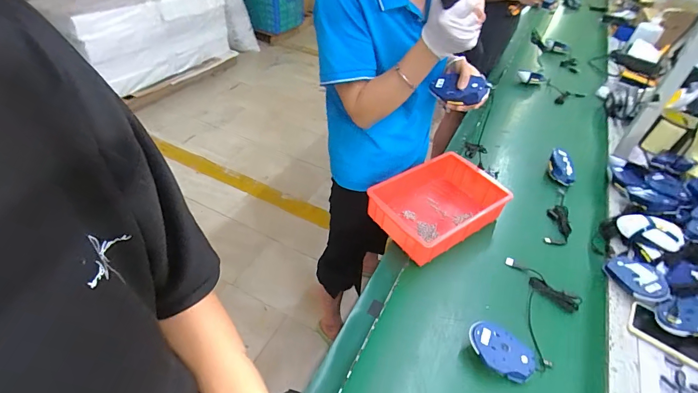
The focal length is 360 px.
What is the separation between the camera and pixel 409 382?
0.609 meters

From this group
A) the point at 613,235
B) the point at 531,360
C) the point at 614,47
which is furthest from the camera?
the point at 614,47

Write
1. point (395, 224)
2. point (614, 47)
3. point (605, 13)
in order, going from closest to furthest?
point (395, 224) → point (614, 47) → point (605, 13)

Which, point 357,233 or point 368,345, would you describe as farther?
point 357,233

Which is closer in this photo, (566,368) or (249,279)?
(566,368)

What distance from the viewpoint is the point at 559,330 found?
682mm

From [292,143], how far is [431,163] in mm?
1466

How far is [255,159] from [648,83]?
185.3 centimetres

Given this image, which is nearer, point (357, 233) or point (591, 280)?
point (591, 280)

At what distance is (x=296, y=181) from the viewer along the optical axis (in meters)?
2.054

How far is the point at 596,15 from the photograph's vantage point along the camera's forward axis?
1.929 m

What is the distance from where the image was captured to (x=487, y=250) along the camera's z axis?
0.824 metres

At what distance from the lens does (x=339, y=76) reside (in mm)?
697

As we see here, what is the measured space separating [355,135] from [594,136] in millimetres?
858

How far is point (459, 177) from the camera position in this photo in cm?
92.4

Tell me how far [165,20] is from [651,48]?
2.543m

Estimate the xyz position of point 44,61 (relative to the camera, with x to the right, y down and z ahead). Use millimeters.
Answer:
(-145, -64, 172)

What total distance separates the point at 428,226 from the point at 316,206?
113.6 centimetres

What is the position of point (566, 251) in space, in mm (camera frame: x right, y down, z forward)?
(495, 126, 821)

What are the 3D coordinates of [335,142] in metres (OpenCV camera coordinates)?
(-0.033, -0.131, 0.880)

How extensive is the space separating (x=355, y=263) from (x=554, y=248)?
1.728 feet

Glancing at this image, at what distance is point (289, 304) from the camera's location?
1.478m

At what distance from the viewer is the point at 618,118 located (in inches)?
47.87
